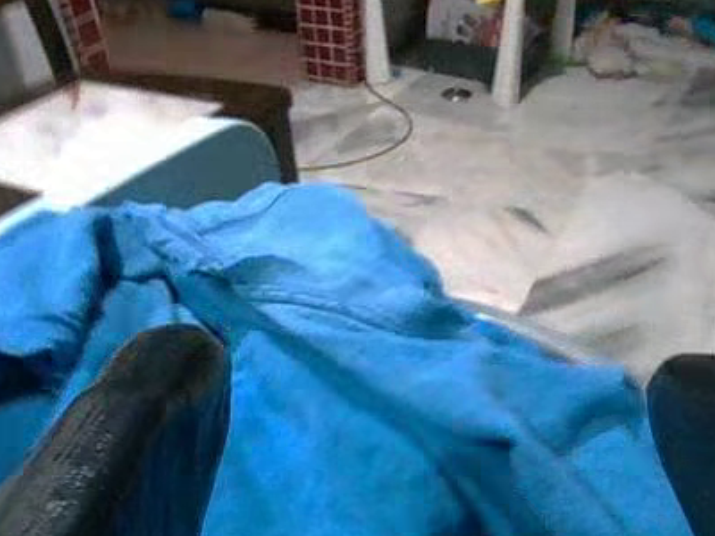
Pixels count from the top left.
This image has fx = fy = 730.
**Does the blue garment at pixel (x=413, y=511) lie beyond 2.7 inches of the camera?**
yes

**What is the Euclidean distance between the blue garment at pixel (x=413, y=511) and pixel (x=565, y=295) (inches)?**
46 inches

**Which is the more faraway one, pixel (x=102, y=390) or pixel (x=383, y=535)?**
pixel (x=383, y=535)

